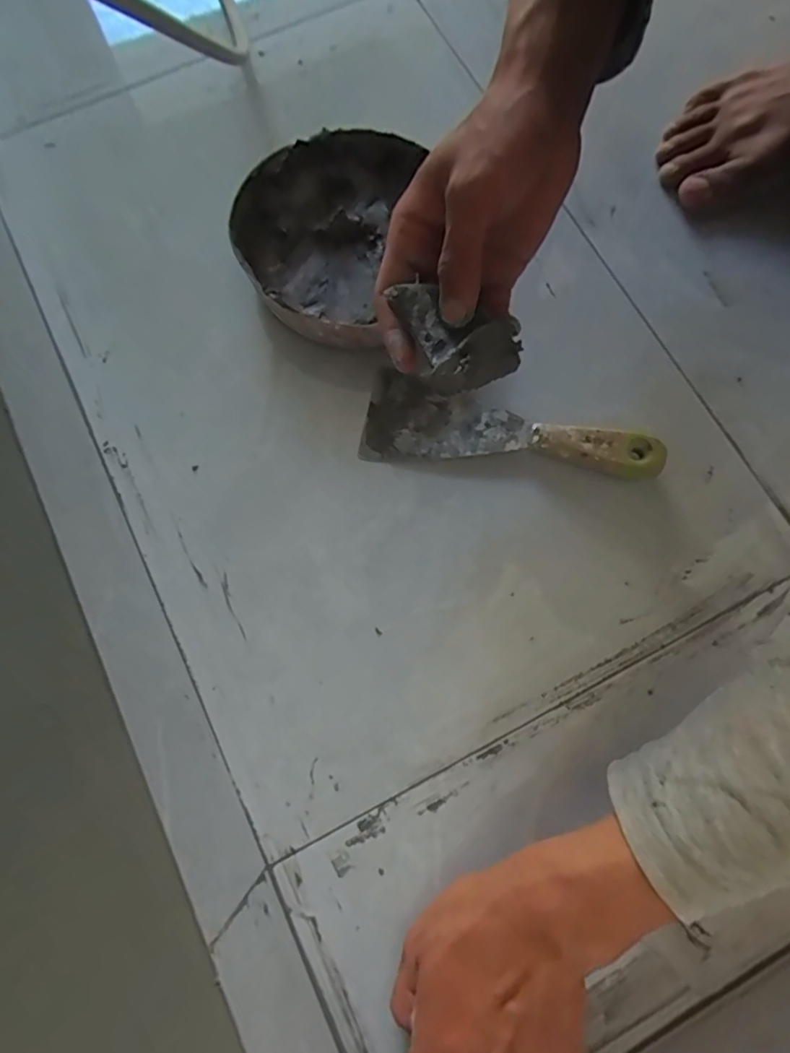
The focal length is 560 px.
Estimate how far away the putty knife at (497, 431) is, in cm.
38.8
